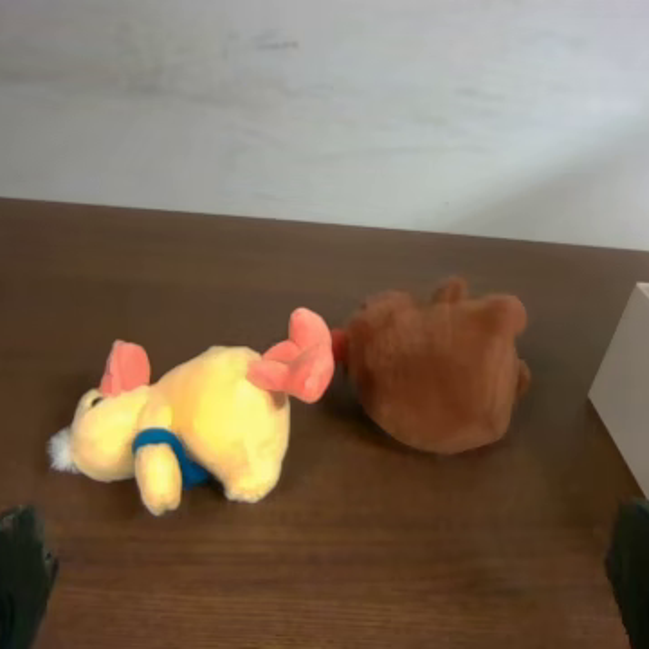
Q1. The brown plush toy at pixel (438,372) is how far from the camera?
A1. I'd estimate 13 in.

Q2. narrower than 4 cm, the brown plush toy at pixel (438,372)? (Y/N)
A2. N

